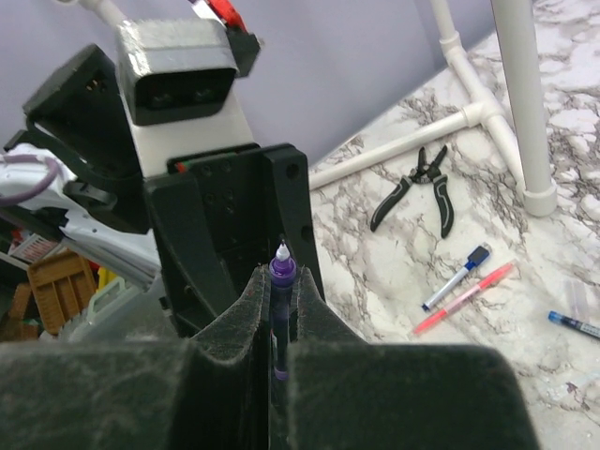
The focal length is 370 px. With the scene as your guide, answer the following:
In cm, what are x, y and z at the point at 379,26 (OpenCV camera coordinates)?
(13.5, -35.5, 64.4)

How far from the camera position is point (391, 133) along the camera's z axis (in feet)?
2.17

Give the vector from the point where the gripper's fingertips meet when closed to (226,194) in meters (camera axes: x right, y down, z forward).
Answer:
(-0.032, -0.036, 0.033)

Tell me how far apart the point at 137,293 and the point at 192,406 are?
0.83 meters

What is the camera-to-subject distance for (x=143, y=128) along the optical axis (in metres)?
0.17

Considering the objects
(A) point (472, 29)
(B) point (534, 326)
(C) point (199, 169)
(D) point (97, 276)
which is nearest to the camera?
(C) point (199, 169)

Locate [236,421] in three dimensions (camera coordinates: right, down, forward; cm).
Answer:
(-1.1, 3.2, 6.1)

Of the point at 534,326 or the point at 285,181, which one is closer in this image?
the point at 285,181

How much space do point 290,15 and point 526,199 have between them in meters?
0.45

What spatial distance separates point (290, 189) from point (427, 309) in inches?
13.08

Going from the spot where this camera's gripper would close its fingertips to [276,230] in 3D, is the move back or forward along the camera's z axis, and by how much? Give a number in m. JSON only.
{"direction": "forward", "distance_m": 0.043}

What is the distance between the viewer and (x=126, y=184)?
0.25m

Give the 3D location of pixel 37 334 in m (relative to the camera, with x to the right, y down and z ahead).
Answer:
(-1.465, 0.587, 2.000)

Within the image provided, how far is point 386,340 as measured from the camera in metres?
0.46

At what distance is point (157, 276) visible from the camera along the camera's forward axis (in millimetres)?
789

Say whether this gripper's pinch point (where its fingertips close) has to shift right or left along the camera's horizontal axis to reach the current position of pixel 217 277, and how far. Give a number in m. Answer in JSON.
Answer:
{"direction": "left", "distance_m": 0.033}

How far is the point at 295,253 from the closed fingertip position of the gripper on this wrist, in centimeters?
3.7

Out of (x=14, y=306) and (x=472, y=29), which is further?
(x=14, y=306)

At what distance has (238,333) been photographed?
8.2 centimetres

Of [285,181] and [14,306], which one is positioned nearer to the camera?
[285,181]

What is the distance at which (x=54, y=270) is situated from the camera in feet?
6.87

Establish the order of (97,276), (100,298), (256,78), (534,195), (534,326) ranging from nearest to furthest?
(534,326), (534,195), (256,78), (100,298), (97,276)

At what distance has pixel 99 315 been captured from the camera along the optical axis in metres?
0.80

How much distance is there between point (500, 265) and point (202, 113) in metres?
0.40

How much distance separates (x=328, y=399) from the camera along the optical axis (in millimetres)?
31

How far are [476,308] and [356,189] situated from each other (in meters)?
0.28

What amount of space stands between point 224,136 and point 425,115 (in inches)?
21.37
